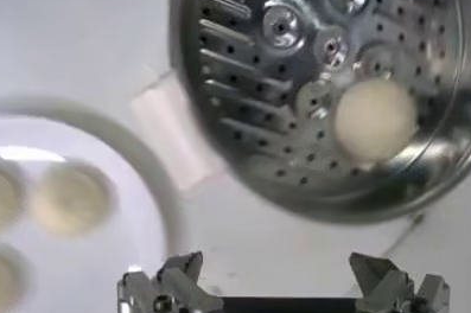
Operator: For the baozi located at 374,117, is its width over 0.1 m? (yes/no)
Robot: no
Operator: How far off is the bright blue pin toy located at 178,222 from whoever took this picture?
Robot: not in this picture
